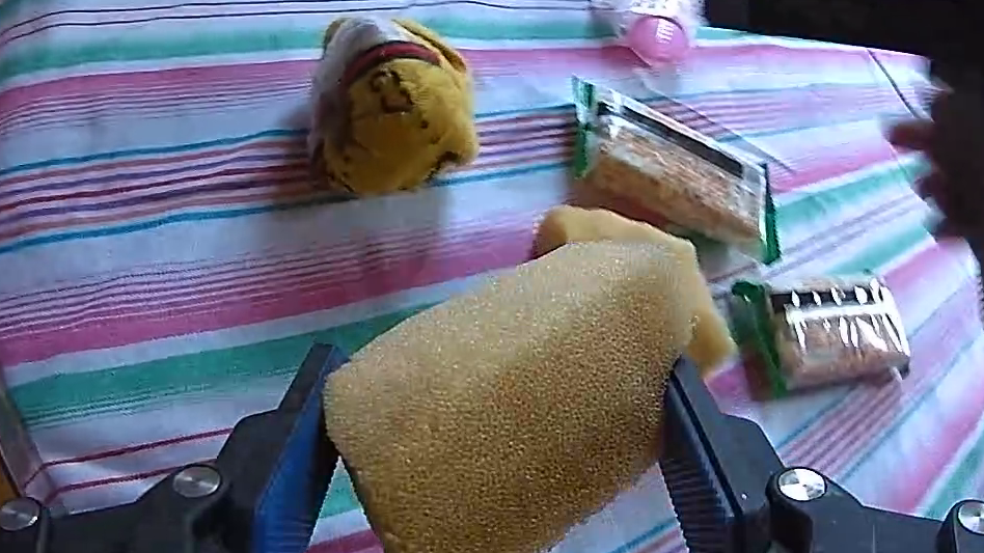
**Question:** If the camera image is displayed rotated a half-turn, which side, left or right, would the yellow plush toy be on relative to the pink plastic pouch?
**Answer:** right

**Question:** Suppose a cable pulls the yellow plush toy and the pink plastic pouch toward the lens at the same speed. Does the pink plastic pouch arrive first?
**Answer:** no

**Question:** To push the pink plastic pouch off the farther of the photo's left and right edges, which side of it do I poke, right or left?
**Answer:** right

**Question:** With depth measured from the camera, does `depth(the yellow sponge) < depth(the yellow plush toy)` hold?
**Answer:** yes

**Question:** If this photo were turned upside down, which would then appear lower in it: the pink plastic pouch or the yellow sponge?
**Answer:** the pink plastic pouch

